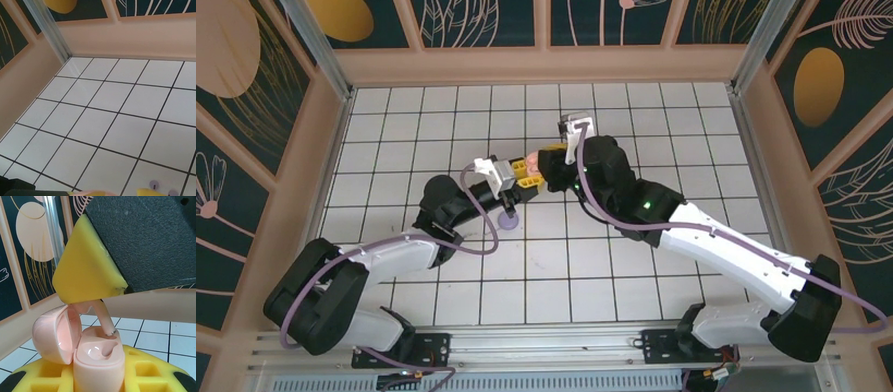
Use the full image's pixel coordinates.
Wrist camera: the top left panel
In camera coordinates, the spot at (66, 47) has a depth of 87 cm.
Measured from the camera, the spot at (98, 170) is 46 cm away.
The spot at (47, 57) is at a depth of 84 cm.
